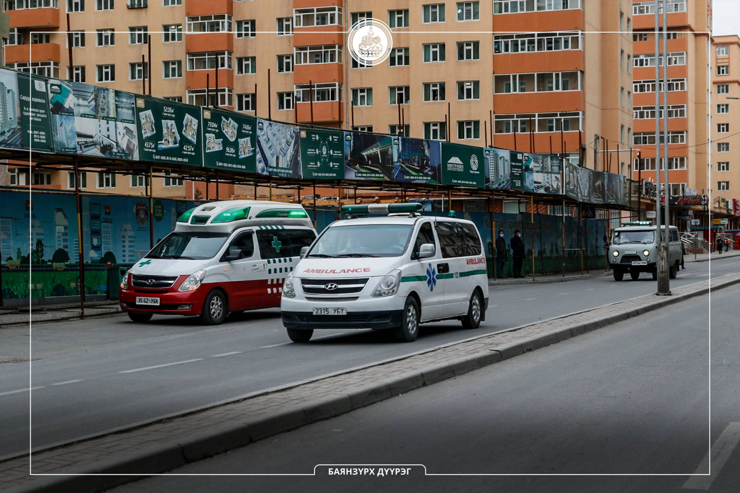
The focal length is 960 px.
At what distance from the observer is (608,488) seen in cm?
561

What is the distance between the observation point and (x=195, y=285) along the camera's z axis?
1756 cm

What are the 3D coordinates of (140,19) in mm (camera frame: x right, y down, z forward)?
(-16454, -16277, 68750)

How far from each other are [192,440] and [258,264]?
1284cm

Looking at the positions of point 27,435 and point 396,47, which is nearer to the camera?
point 27,435

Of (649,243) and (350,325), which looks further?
(649,243)

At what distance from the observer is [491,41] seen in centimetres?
6562

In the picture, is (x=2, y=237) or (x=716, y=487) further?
(x=2, y=237)

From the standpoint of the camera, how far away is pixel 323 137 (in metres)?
27.5

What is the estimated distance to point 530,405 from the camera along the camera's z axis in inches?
336

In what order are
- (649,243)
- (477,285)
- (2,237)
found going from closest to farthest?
(477,285)
(2,237)
(649,243)

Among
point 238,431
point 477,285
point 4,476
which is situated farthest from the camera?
point 477,285

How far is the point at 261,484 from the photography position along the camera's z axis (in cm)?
570

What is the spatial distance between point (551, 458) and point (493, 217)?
30591mm

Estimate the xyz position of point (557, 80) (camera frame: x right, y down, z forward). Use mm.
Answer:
(12565, -11157, 64438)

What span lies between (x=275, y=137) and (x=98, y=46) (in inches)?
1913

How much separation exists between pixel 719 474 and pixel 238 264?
44.3ft

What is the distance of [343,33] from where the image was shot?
67062mm

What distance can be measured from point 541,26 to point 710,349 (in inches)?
2120

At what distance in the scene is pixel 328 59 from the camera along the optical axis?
221 ft

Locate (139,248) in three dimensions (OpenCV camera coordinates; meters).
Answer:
(-5.71, 0.05, 23.80)

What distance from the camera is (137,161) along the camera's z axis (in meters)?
21.0

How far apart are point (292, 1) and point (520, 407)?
6296 centimetres
